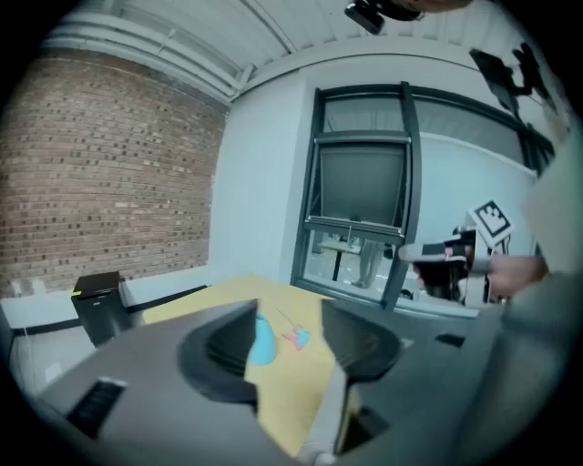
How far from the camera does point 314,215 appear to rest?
1397mm

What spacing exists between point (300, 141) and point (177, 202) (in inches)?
56.72

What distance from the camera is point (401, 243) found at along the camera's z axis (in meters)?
0.894

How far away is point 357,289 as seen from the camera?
133.1 cm

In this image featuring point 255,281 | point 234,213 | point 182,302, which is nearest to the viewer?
point 182,302

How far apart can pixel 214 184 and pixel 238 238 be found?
86.9cm

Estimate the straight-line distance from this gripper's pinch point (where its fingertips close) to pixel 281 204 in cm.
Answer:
101.7

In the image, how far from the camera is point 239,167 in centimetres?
135.6

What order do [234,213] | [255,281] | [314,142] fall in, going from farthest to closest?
1. [234,213]
2. [314,142]
3. [255,281]

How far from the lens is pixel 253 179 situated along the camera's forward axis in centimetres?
124.4

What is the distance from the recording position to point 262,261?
120.2 centimetres

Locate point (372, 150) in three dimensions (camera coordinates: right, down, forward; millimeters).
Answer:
(753, -762, 1047)

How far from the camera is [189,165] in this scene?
1290 mm

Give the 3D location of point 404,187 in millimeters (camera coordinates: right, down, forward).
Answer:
(921, -368, 901)

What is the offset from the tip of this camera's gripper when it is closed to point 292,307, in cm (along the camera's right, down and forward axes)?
(0.3, 26.3, 43.5)

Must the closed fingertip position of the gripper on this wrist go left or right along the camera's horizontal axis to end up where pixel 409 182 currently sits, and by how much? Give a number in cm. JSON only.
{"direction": "right", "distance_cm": 90.3}

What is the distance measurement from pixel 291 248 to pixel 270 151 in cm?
92.1

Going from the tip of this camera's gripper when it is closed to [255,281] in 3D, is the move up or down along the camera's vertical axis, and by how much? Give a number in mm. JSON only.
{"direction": "down", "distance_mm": 216}

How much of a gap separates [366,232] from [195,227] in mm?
1865

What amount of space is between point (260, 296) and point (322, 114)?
1.897 meters

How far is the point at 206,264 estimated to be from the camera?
171.6cm

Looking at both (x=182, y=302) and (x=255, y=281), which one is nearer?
(x=182, y=302)

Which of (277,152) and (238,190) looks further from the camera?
(238,190)

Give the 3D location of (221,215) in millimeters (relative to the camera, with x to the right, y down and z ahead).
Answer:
(-809, -212, 1524)

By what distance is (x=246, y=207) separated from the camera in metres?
1.296

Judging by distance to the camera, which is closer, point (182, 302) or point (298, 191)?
point (182, 302)

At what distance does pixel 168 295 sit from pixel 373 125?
296.5cm
